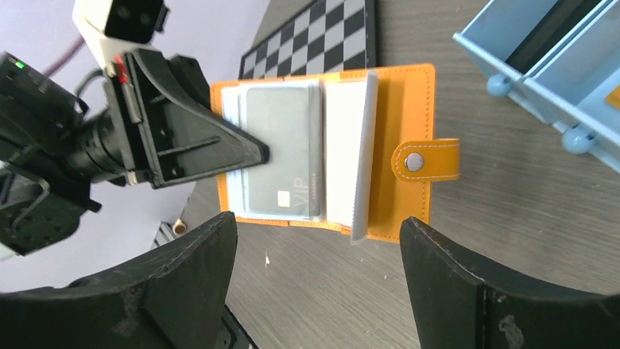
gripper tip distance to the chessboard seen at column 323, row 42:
40.5 cm.
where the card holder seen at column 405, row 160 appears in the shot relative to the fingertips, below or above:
Above.
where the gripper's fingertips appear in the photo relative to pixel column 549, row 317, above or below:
Above.
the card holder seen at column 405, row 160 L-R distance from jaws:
4.4 cm right.
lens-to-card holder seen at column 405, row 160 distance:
17.2 cm.
